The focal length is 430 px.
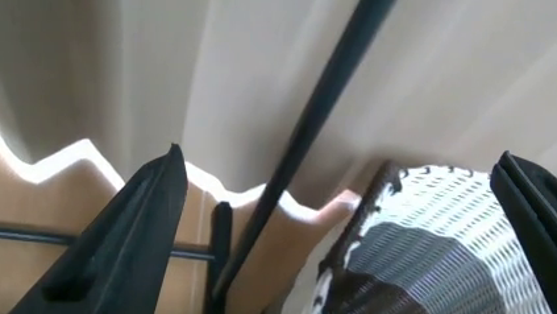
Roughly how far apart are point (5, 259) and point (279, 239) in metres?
0.474

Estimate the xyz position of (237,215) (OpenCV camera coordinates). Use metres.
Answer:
(-0.080, 0.120, 0.875)

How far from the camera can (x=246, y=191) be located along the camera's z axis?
90.9cm

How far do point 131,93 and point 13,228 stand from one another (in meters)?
0.282

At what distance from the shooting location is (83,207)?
750mm

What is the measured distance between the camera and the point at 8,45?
0.628m

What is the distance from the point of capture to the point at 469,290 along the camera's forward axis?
645 mm

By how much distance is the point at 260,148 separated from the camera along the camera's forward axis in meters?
0.856

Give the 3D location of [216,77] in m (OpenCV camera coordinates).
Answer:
(-0.097, -0.127, 0.712)

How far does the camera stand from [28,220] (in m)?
0.709

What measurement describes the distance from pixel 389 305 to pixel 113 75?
2.025ft

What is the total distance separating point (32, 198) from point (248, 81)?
0.404 metres

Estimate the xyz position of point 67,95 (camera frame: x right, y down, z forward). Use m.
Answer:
(-0.334, -0.097, 0.718)

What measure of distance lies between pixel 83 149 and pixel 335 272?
596mm

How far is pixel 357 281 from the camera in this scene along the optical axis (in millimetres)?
764

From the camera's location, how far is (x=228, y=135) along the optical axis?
2.731ft

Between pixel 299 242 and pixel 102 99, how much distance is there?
46.3 cm

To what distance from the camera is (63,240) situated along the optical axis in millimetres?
714
